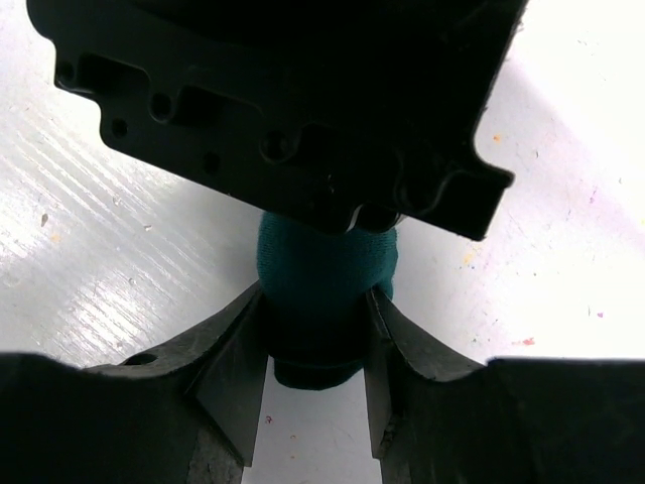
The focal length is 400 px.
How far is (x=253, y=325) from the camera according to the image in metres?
0.111

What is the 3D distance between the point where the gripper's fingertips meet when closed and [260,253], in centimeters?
3.3

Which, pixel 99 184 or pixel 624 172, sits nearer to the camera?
pixel 99 184

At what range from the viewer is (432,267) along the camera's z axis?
0.554 ft

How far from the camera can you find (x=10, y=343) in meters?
0.134

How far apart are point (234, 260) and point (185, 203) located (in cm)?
2.8

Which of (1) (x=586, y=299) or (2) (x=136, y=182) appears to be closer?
(2) (x=136, y=182)

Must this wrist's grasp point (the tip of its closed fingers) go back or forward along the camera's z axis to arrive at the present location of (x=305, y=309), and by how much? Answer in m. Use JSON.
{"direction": "back", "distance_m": 0.025}

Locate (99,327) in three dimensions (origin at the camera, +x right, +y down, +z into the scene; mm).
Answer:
(-83, 31, 140)

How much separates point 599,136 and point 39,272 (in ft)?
0.815

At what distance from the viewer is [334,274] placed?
122mm

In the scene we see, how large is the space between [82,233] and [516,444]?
0.153 m

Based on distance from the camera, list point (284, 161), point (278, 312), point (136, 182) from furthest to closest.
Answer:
point (136, 182)
point (278, 312)
point (284, 161)

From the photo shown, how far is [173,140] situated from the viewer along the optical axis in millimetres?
66

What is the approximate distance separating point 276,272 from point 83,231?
0.076 meters

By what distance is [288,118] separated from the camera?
0.053 meters

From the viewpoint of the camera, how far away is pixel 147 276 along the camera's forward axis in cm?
14.5

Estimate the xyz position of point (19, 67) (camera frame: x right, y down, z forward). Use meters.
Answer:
(-0.112, -0.062, 0.140)

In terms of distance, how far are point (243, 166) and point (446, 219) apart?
3.2 cm

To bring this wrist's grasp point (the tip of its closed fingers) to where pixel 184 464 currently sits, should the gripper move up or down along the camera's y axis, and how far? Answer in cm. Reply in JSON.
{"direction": "down", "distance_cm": 2.0}

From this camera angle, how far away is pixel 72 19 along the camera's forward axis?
6.1 cm

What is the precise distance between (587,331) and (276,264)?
15.4 cm

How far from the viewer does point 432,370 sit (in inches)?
2.72

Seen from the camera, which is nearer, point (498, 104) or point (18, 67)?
point (18, 67)

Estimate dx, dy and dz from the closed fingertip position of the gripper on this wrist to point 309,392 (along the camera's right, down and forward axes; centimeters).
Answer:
(-0.3, 4.1, 0.5)

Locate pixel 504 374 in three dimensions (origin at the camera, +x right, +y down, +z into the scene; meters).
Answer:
(0.014, 0.011, 0.033)

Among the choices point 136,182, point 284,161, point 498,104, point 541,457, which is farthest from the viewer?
point 498,104
